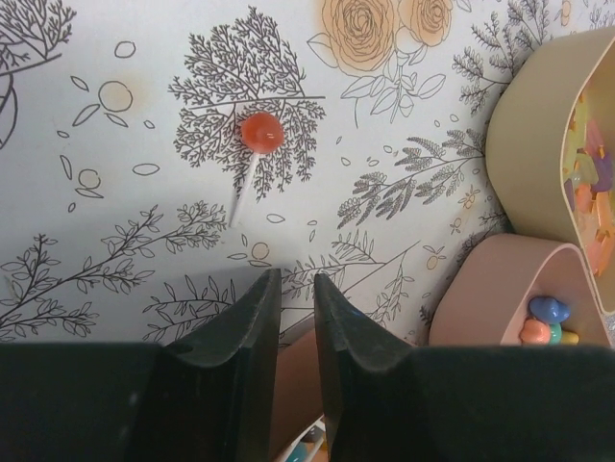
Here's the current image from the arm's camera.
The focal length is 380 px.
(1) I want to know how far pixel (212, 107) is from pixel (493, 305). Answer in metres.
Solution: Approx. 0.159 m
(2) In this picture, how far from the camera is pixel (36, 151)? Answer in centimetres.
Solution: Approx. 10.4 cm
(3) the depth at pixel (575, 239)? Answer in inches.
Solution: Approx. 7.9 in
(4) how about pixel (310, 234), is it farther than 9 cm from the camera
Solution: Yes
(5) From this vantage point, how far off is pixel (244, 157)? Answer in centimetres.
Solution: Approx. 13.7 cm
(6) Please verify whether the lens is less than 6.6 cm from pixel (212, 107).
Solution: No
